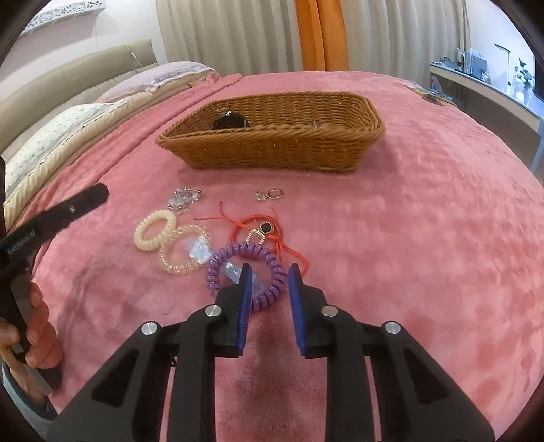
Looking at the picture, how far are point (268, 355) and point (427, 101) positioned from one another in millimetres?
859

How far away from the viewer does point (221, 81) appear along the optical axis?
3.441 ft

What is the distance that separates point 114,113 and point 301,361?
86.8 centimetres

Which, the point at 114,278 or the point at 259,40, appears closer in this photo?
the point at 114,278

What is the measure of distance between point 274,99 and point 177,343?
0.369 m

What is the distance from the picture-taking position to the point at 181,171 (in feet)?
0.936

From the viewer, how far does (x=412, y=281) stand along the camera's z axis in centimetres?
12.3

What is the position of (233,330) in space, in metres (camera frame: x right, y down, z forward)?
(-0.014, 0.041, 0.070)

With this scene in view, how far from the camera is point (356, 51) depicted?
130.6 centimetres

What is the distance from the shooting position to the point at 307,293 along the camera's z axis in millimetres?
90

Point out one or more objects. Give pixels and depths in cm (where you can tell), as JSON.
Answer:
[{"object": "tangled red cord", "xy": [272, 235]}, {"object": "wicker basket", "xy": [272, 150], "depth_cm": 22.0}]

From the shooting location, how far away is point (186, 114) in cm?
57.7

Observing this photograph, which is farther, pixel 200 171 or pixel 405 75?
pixel 405 75

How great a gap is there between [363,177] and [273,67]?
6.320 ft

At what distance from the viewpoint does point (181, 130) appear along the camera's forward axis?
0.283 metres

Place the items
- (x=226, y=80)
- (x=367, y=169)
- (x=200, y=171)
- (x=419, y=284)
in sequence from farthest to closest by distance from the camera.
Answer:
(x=226, y=80)
(x=200, y=171)
(x=367, y=169)
(x=419, y=284)

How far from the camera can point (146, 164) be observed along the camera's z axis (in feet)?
1.099

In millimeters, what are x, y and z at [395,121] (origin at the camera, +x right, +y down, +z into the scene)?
(254, -203, 336)
